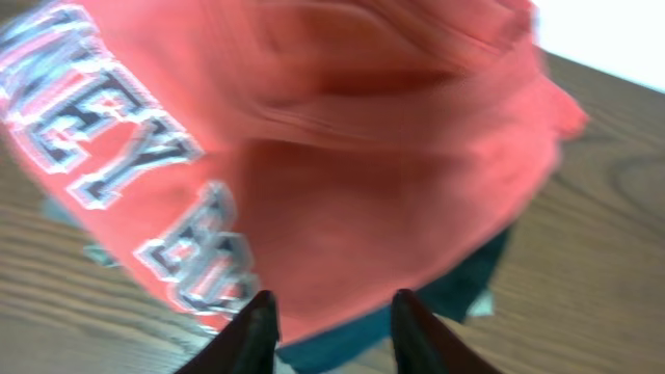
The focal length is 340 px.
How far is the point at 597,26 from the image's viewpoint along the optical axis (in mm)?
291

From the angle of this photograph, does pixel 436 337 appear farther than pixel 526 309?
No

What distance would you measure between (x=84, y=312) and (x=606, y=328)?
18.28 inches

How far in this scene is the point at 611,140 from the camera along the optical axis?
343 mm

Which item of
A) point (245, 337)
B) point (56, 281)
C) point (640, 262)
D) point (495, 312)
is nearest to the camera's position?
point (245, 337)

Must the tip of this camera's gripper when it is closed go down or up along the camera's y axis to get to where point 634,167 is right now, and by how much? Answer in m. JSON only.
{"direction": "up", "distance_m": 0.054}

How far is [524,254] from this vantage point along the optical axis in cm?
31.8

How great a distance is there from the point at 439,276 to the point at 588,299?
0.701ft

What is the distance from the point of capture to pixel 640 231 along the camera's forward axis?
0.339 metres

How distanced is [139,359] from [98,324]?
4.3cm

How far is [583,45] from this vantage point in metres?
0.317

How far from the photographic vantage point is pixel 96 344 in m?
0.259

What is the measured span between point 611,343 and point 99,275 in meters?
0.465

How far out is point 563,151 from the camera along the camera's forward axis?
334 millimetres

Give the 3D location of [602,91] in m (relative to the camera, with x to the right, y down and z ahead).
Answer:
(0.277, -0.100, 0.346)

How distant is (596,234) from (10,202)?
1.703 feet

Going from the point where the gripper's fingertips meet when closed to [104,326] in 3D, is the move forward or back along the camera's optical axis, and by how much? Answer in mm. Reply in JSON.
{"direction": "forward", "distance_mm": 166}

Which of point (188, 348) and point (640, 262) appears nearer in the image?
point (188, 348)

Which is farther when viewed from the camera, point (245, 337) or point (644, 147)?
point (644, 147)

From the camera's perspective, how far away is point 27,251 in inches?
10.20

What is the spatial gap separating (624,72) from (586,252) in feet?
0.614

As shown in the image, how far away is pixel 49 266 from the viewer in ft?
0.853

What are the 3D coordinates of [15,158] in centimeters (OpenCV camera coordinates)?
(-25.3, -2.3, 26.4)

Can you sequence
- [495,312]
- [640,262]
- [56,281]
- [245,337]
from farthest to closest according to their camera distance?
[640,262]
[495,312]
[56,281]
[245,337]

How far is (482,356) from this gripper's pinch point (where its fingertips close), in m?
0.275

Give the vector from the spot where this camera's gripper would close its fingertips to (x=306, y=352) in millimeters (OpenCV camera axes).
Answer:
(-19, 80, 137)

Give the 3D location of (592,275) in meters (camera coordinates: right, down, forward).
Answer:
(0.252, 0.086, 0.327)
